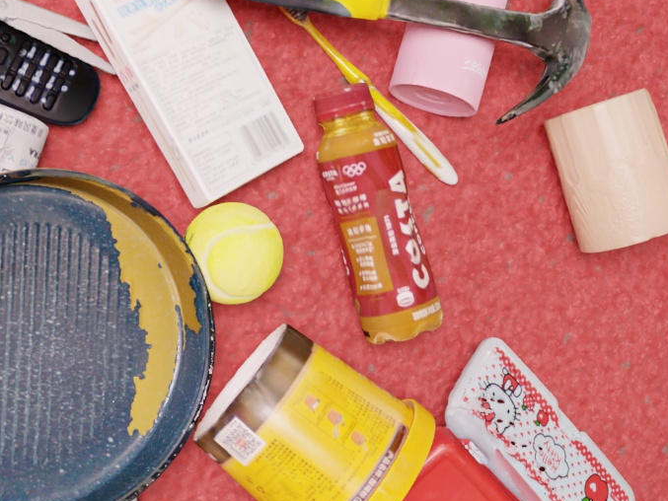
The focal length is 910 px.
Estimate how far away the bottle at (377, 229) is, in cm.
62.2
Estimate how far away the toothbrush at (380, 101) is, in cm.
64.6
